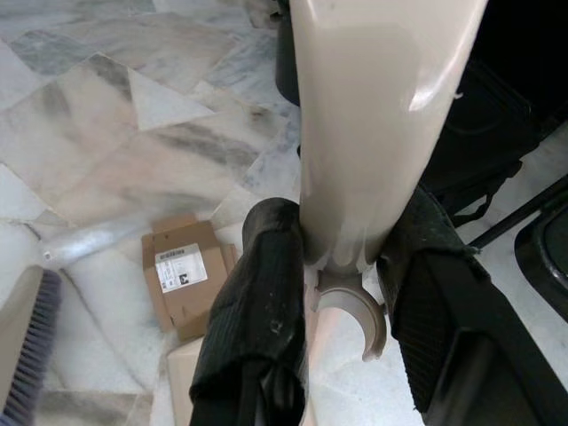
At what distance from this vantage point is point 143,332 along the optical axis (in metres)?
0.72

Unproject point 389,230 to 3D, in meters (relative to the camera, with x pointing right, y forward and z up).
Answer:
(0.021, 0.073, -0.004)

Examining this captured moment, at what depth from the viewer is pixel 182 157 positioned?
93.8 centimetres

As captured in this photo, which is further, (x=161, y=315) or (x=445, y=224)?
(x=161, y=315)

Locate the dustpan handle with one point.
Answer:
[373,116]

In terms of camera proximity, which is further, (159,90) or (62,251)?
(159,90)

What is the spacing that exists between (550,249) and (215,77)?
95.8 cm

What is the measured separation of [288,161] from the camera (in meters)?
0.98

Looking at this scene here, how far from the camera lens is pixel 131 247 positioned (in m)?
0.80

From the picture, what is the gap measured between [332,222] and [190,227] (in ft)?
2.56

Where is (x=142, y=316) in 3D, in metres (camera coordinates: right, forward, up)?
(-0.292, 0.733, -0.219)

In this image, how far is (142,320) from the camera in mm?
730

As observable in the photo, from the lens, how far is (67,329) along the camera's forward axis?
2.308 ft

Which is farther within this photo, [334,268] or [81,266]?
[81,266]

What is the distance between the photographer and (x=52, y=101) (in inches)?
38.19

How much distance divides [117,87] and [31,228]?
461 mm

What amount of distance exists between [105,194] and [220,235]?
296mm

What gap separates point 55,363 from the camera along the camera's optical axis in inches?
26.49
